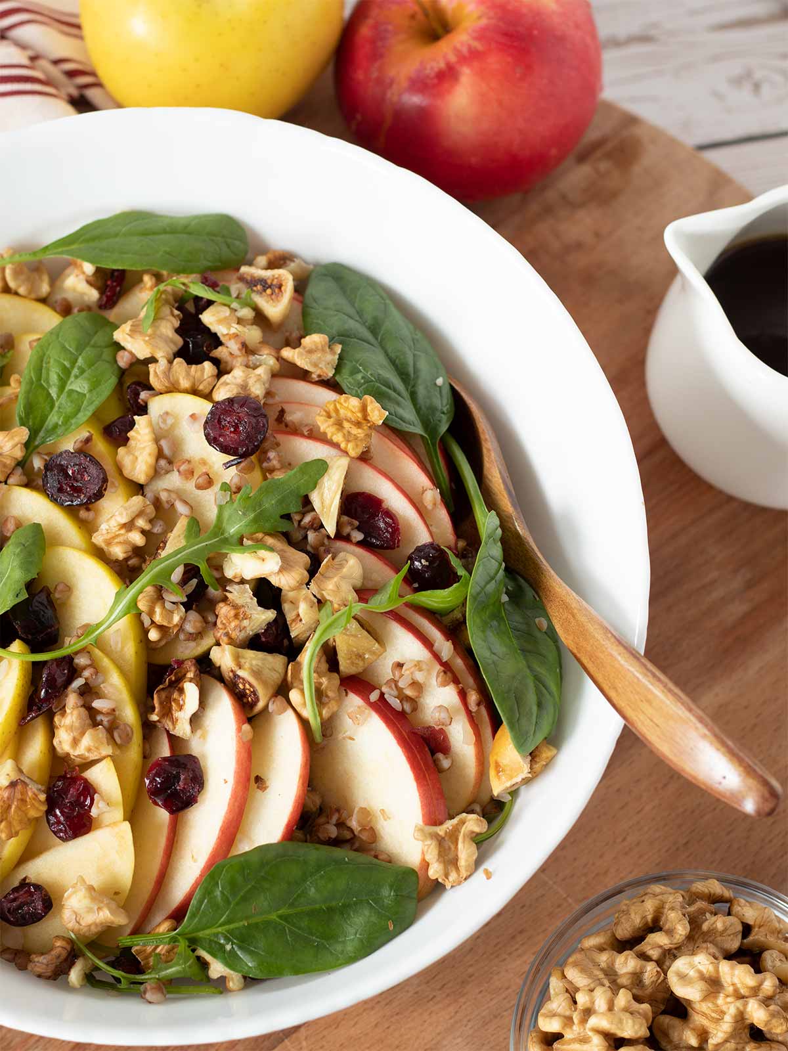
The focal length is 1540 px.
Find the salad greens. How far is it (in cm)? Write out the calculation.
Pixel: (381, 355)
Endpoints: (318, 267), (451, 509)
Apparent size = √((451 - 318)² + (509 - 267)²) = 276 px
Physical size ≈ 7.4 cm
Depth = focal length × physical size / apparent size = 1540 × 7.4 / 276 = 41.3 cm
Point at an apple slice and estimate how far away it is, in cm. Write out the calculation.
Pixel: (213, 802)
Endpoints: (178, 917), (229, 691)
Apparent size = √((229 - 178)² + (917 - 691)²) = 232 px
Physical size ≈ 5.8 cm
Depth = focal length × physical size / apparent size = 1540 × 5.8 / 232 = 38.5 cm
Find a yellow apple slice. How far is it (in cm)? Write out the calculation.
Pixel: (92, 607)
Endpoints: (52, 546), (145, 693)
Apparent size = √((145 - 52)² + (693 - 546)²) = 174 px
Physical size ≈ 4.4 cm
Depth = focal length × physical size / apparent size = 1540 × 4.4 / 174 = 38.9 cm
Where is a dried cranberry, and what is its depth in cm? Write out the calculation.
Pixel: (48, 688)
Endpoints: (23, 725), (69, 657)
Apparent size = √((69 - 23)² + (725 - 657)²) = 82 px
Physical size ≈ 2.0 cm
Depth = focal length × physical size / apparent size = 1540 × 2.0 / 82 = 37.6 cm
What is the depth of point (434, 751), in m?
0.391
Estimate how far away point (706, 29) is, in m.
0.534
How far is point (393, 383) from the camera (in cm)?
40.8
